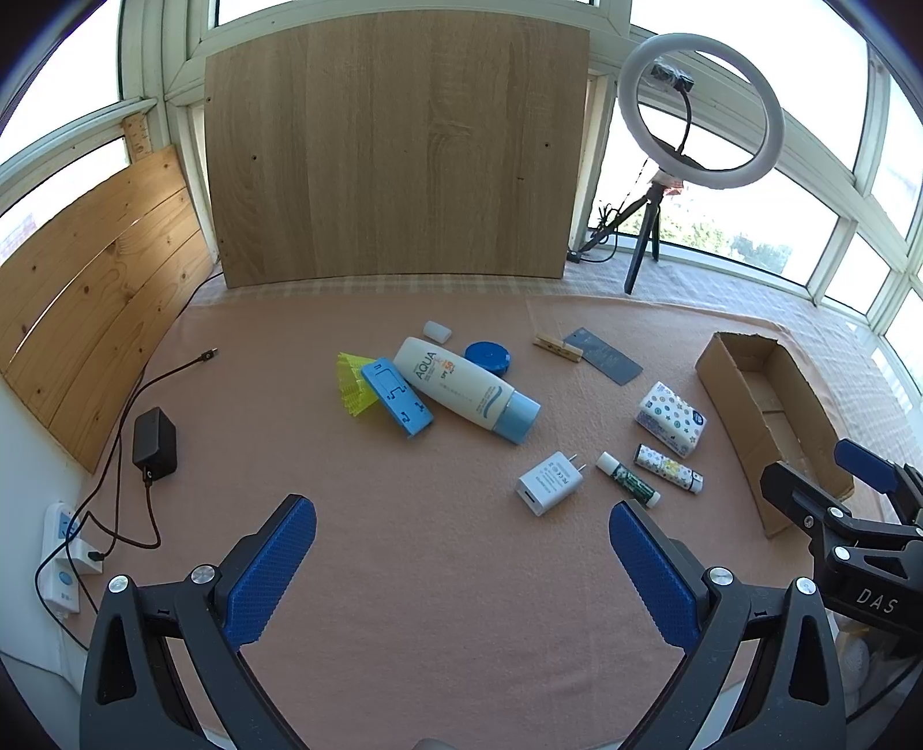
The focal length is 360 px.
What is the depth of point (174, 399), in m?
0.333
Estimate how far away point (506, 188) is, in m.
0.432
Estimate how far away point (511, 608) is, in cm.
23.2
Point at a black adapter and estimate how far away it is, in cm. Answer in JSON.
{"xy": [161, 464], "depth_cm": 25.7}
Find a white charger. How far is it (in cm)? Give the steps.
Position in the image: (555, 477)
Edges: (539, 463), (565, 497)
Size in pixels = sqrt((565 - 539)**2 + (497 - 463)**2) = 43 px
Physical size ~ 3.6 cm
Distance = focal length * physical size / size in pixels = 360 * 3.6 / 43 = 30.1 cm
